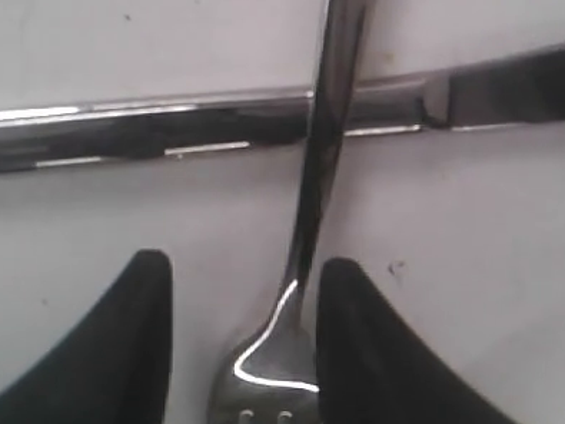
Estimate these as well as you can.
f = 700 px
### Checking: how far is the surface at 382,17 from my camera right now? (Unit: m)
around 0.136 meters

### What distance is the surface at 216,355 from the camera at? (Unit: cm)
around 15.3 centimeters

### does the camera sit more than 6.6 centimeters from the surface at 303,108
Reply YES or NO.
YES

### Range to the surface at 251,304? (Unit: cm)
around 15.0 centimeters

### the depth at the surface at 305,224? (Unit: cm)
around 14.7 centimeters

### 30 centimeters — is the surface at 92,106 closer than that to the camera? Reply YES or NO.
YES

